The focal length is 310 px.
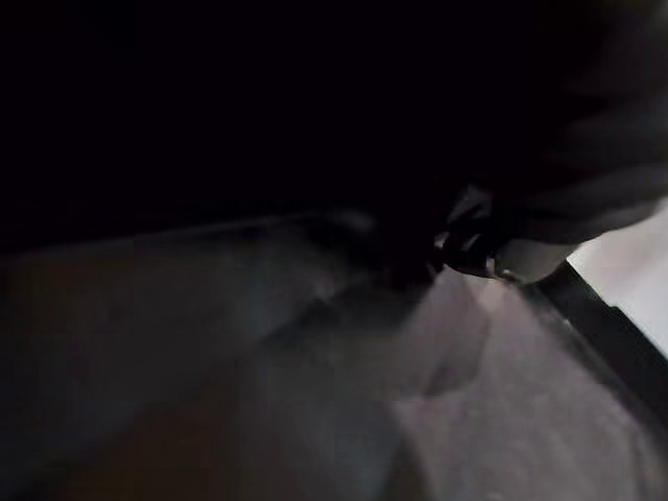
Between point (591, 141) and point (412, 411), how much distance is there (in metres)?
0.07

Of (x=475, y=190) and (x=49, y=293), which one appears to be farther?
(x=475, y=190)

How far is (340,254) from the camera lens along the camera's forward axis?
8.1cm

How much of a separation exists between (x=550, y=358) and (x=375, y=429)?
10.7 centimetres

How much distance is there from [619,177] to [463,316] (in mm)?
56

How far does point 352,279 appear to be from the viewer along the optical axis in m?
0.08

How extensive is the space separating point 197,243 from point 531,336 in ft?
0.45

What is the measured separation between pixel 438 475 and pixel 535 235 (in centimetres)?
6.4

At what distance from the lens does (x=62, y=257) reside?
47mm

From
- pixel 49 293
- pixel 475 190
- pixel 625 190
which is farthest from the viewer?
pixel 475 190

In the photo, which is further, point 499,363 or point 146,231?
point 499,363

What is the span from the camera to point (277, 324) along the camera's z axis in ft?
0.20

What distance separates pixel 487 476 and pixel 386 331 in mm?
45

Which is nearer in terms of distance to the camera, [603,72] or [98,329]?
[98,329]

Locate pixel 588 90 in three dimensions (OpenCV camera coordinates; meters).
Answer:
(0.063, -0.044, 0.080)

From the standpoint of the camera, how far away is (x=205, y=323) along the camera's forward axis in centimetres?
5.3

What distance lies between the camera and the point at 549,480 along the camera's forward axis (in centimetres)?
8.9

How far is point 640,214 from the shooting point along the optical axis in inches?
2.81

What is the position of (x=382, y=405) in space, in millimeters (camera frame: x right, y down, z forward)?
(10, 35, 76)

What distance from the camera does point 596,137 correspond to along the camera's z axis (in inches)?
2.59

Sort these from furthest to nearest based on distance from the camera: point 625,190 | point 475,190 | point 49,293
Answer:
point 475,190 → point 625,190 → point 49,293

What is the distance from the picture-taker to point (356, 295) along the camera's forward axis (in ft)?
0.26

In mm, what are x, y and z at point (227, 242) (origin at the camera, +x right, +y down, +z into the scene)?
(-24, -4, 65)
